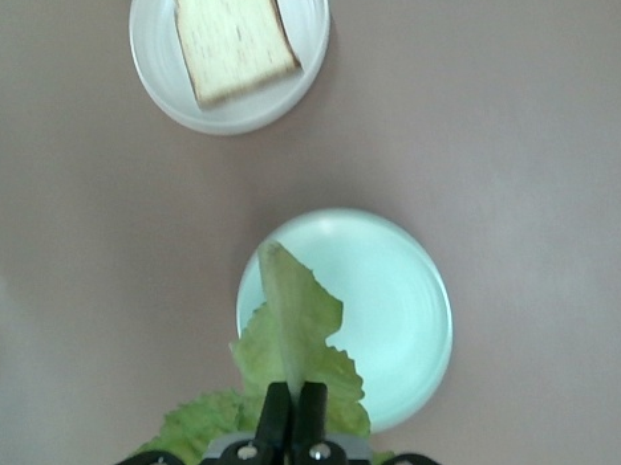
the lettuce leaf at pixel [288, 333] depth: 160 millimeters
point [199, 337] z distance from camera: 531 millimeters
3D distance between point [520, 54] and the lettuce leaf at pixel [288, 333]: 389 millimeters
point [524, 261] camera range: 449 millimeters
